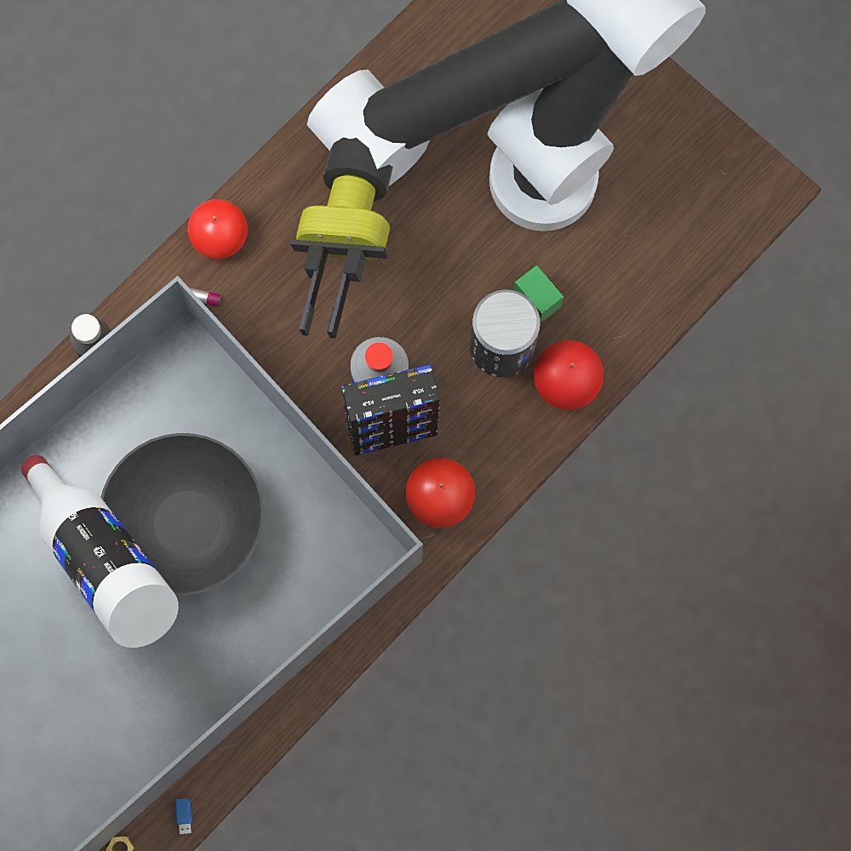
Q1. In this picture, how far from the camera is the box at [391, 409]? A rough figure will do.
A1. 2.0 m

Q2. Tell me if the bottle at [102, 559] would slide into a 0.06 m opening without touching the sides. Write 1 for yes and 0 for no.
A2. 0

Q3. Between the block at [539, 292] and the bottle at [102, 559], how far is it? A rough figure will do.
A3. 0.6 m

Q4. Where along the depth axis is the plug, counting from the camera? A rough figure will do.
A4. 2.1 m

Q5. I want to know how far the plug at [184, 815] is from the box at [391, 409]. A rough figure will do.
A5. 0.5 m

